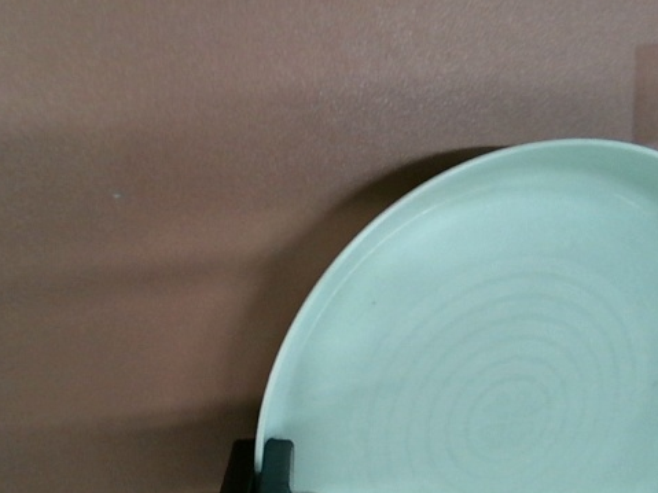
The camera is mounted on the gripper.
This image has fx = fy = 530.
Depth of pixel [201, 257] from the viewer? No need to be exact.
Approximately 0.14 m
Depth of pixel [547, 272] from the viewer? No need to be exact.
Approximately 0.17 m
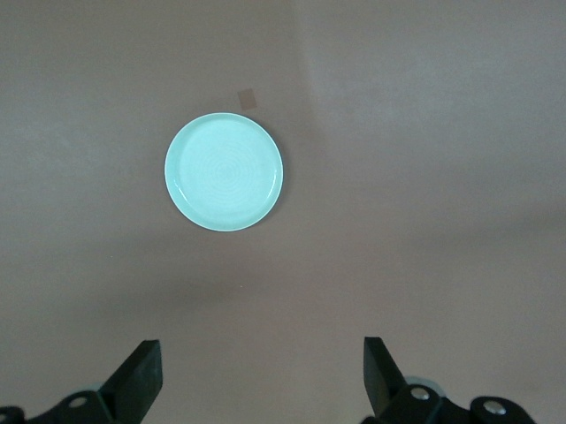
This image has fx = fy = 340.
Depth of pixel [274, 299] from the viewer? No need to be exact.
Approximately 0.58 m
Depth of pixel [420, 89] from the viewer? No need to be exact.
Approximately 0.53 m
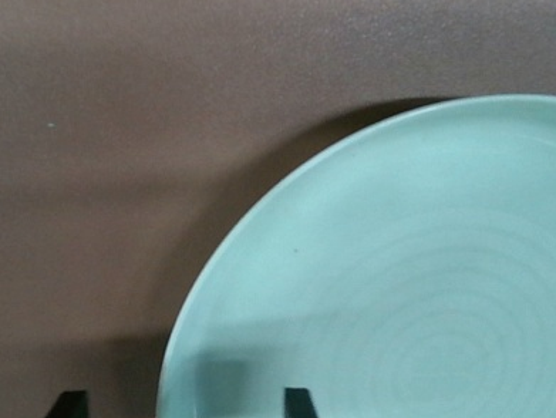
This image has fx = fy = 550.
Depth of pixel [314, 269] from the viewer? No need to be exact.
Approximately 0.16 m
Depth of pixel [307, 195] from the viewer? No need to be exact.
Approximately 0.15 m
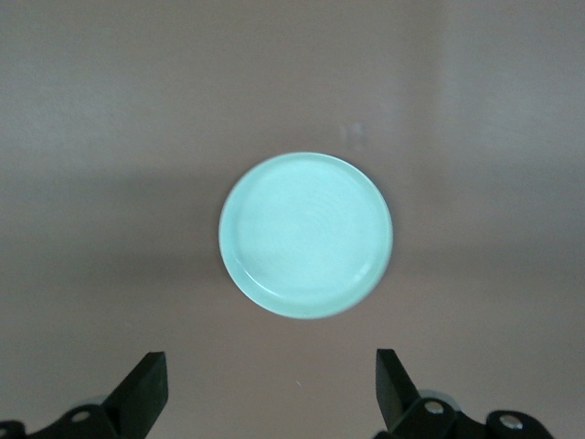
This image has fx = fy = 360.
Depth of pixel [393, 155] from the viewer? No need to be exact.
Approximately 0.38 m
Depth of pixel [153, 114] from the viewer? No need to be exact.
Approximately 0.37 m
